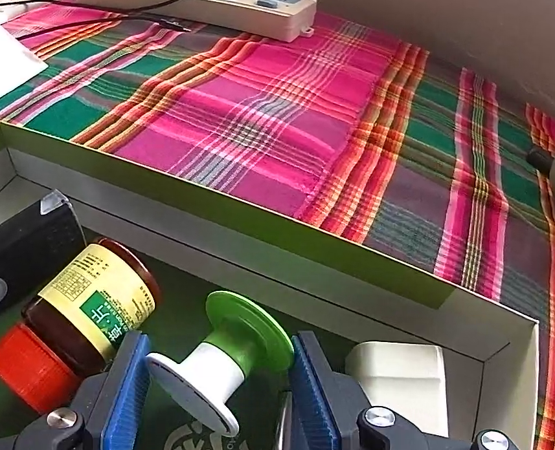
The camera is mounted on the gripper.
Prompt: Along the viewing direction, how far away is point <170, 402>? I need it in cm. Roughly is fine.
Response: 12 cm

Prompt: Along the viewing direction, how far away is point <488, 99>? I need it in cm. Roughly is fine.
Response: 32 cm

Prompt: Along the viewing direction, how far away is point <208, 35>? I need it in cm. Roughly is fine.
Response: 31 cm

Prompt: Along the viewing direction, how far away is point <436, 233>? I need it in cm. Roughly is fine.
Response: 19 cm

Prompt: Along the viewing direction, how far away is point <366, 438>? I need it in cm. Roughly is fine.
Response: 8 cm

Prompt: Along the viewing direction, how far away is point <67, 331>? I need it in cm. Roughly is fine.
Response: 10 cm

